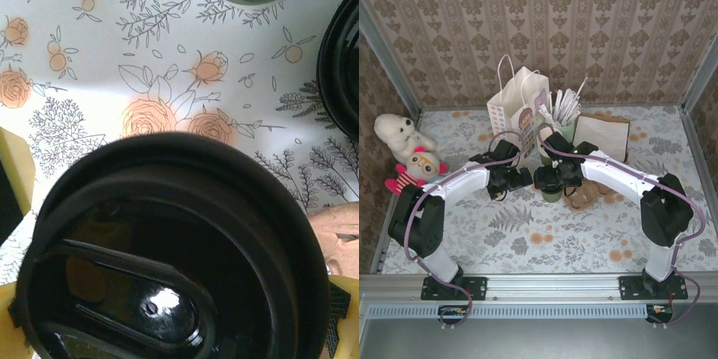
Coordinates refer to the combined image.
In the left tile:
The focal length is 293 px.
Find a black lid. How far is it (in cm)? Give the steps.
Pixel: (175, 247)
Endpoints: (30, 246), (319, 246)
Size in pixels = 319 - 30 = 289 px
Physical size ≈ 7.6 cm
Depth = focal length * physical size / size in pixels = 293 * 7.6 / 289 = 7.7 cm
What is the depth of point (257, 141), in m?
0.17
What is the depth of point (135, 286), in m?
0.08
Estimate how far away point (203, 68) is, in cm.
17.6
